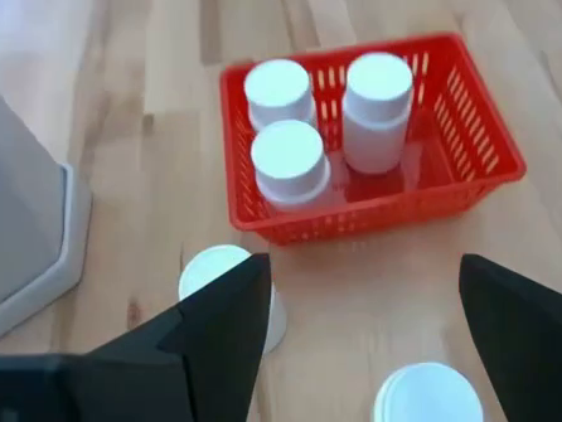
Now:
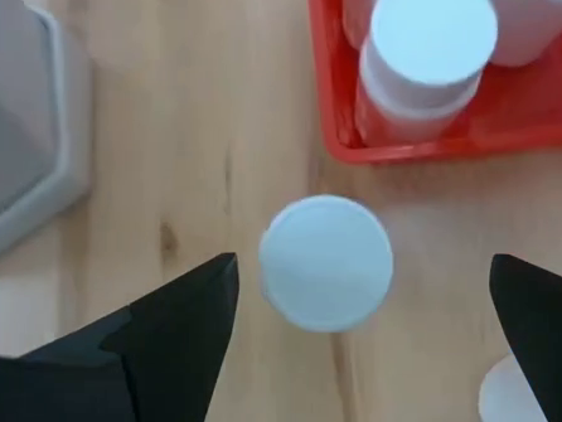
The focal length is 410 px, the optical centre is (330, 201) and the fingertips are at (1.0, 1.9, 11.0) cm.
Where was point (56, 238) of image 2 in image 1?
[50, 318]
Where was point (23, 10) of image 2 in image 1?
[52, 163]
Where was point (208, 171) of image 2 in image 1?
[167, 261]
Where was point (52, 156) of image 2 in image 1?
[57, 255]
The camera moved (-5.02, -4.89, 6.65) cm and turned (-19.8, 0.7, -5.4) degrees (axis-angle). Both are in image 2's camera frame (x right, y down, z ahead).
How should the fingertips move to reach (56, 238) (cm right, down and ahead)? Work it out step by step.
Same point in image 1: (50, 318)
Lens distortion: small
With the camera's turn undone = (50, 318) rotated by (19.8, -0.7, 5.4) degrees = (47, 147)
Parallax in y = 147 − 238 = -91 px
Pixels from centre = 147 − 201 = -54 px
Depth = (focal length × move down − pixels from centre × move ahead) / parallax = (410 × (-4.89) − (-54) × 6.65) / (-91) = (-2004.9 − (-359.1)) / (-91) = -1645.8 / (-91) = 18.1 cm
Right of the camera ≈ -12.3 cm
Down from the camera ≈ 1.7 cm
From the fingertips = (right, down, depth) − fingertips = (-12.3, 1.7, 18.1) − (1.0, 1.9, 11.0) = (-13.3, -0.2, 7.1) cm
Between the fingers? no
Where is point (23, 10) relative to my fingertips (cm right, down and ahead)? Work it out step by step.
Same point in image 1: (52, 163)
Lens distortion: small
With the camera's turn undone = (52, 163) rotated by (19.8, -0.7, 5.4) degrees = (25, -23)
Parallax in y = -23 − 10 = -33 px
Pixels from centre = -23 − 201 = -224 px
Depth = (focal length × move down − pixels from centre × move ahead) / parallax = (410 × (-4.89) − (-224) × 6.65) / (-33) = (-2004.9 − (-1489.6)) / (-33) = -515.3 / (-33) = 15.6 cm
Right of the camera ≈ -11.9 cm
Down from the camera ≈ -7.3 cm
From the fingertips = (right, down, depth) − fingertips = (-11.9, -7.3, 15.6) − (1.0, 1.9, 11.0) = (-12.9, -9.2, 4.6) cm
Between the fingers? no
